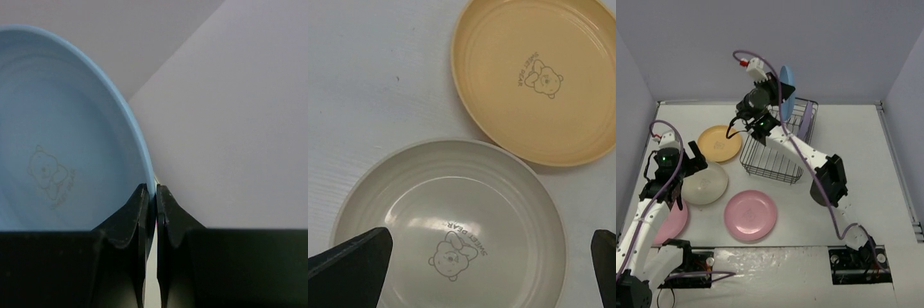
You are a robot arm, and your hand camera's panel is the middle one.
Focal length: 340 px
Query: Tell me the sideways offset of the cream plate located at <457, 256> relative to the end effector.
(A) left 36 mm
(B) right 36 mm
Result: (A) left 36 mm
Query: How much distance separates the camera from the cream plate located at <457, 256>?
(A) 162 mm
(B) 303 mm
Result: (B) 303 mm
